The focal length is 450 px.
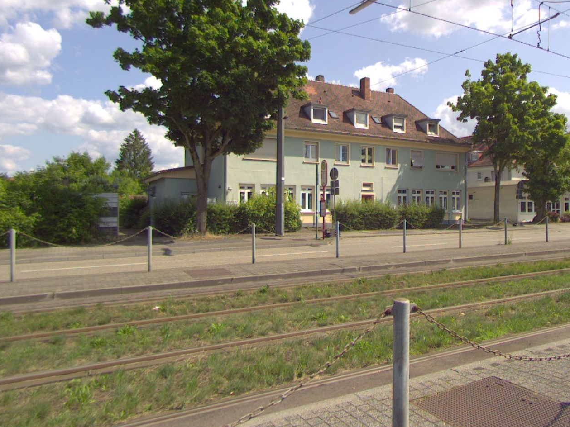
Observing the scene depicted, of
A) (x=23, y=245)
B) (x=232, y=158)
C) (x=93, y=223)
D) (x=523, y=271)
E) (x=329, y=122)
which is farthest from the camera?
(x=329, y=122)

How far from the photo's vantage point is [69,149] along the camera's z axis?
5021 cm

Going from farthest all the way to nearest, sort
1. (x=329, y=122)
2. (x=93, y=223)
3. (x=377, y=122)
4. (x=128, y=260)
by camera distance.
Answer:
1. (x=377, y=122)
2. (x=329, y=122)
3. (x=93, y=223)
4. (x=128, y=260)

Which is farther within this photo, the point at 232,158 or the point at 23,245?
the point at 232,158

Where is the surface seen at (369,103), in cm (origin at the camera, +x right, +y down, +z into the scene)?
(691, -867, 3561)

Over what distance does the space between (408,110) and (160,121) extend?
24006 mm

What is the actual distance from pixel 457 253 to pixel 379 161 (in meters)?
20.8

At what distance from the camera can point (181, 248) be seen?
16881 millimetres

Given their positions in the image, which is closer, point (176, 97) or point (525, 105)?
point (176, 97)

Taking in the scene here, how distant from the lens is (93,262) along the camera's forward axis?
1333 centimetres

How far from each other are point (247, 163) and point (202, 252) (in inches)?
496

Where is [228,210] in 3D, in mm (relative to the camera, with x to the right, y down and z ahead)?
(-2869, -188, 23498)

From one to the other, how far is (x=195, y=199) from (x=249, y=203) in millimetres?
4291

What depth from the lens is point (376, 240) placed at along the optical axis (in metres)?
19.1

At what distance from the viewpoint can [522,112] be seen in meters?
29.2

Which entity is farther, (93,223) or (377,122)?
(377,122)

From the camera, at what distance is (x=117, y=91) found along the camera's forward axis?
60.0ft

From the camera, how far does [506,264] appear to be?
1075 centimetres

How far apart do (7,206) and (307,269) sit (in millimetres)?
13521

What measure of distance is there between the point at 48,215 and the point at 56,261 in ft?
16.2

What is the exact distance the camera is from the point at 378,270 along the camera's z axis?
9596 millimetres

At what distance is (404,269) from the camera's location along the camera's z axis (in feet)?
33.4

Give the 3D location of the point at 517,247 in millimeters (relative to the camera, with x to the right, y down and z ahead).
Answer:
(7173, 1012, 13134)
